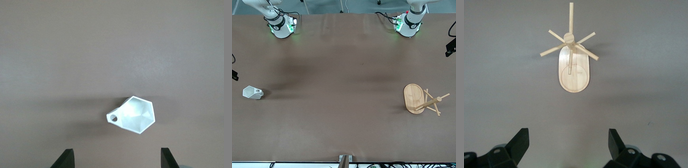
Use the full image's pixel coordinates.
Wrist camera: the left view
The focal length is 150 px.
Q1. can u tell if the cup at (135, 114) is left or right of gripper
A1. right

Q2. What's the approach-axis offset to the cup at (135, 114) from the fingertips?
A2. about 9.9 inches

